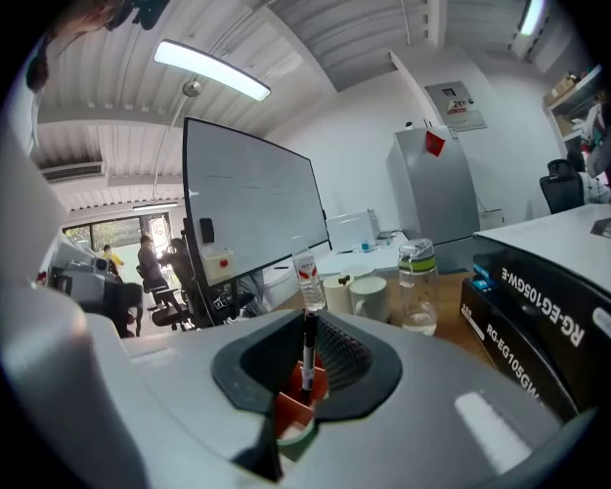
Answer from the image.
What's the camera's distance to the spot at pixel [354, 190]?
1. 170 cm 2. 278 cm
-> 1
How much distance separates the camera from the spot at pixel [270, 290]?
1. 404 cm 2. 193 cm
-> 2
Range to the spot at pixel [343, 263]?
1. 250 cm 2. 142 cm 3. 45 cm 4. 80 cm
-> 4
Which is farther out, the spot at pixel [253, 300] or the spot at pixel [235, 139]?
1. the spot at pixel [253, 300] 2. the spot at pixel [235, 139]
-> 1
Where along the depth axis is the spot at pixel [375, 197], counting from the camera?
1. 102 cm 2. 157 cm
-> 2
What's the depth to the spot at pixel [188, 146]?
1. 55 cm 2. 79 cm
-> 1
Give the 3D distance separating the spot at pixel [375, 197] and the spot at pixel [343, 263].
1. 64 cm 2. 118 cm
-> 2
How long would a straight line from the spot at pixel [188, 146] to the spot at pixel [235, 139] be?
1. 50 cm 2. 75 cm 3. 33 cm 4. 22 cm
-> 3
